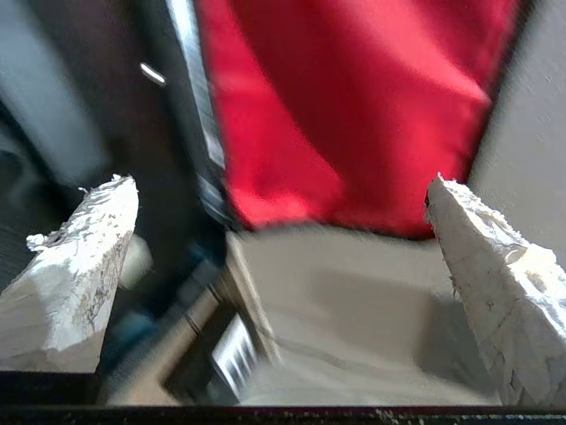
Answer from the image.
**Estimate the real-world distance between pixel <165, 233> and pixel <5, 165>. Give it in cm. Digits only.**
11.6

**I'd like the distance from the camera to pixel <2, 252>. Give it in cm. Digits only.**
17.4

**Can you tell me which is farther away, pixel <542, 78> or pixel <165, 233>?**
pixel <165, 233>

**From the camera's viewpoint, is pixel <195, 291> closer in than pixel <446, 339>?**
Yes

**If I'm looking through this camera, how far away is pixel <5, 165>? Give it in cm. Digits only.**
16.8

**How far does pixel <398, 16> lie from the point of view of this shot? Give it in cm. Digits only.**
20.0

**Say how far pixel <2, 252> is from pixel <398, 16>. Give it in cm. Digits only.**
23.1

